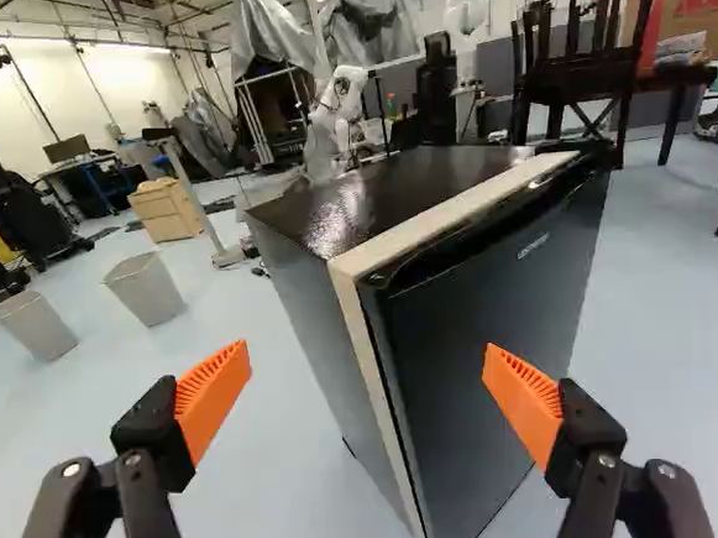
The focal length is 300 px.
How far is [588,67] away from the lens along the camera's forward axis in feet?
5.333

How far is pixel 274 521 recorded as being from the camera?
78.2cm

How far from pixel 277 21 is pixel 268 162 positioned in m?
2.017

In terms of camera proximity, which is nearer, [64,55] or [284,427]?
[284,427]

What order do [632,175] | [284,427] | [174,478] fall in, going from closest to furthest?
1. [174,478]
2. [284,427]
3. [632,175]

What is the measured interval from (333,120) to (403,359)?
8.059ft

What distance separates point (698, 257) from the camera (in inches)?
51.12

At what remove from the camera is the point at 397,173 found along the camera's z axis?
557mm

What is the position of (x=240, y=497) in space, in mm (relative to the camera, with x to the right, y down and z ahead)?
(-355, 686, 857)

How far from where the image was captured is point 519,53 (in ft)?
6.941

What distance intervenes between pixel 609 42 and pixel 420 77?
4.052 feet

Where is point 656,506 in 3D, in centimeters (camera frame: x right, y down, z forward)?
(9.5, 7.6, 8.4)

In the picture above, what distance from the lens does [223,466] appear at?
3.131 feet

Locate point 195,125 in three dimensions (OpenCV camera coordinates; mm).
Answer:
(-3366, -2952, 6341)

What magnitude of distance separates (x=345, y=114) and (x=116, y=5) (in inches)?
239.95

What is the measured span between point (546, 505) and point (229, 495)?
888 millimetres

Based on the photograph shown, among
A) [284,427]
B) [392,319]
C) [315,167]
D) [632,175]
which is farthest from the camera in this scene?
[315,167]

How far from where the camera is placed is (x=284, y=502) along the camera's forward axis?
0.819 meters

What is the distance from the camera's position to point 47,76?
187.57 inches

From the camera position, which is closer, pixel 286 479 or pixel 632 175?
pixel 286 479

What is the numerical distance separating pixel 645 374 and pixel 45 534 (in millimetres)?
1325

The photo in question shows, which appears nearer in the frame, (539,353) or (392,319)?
(392,319)

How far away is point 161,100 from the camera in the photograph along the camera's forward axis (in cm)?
635.0
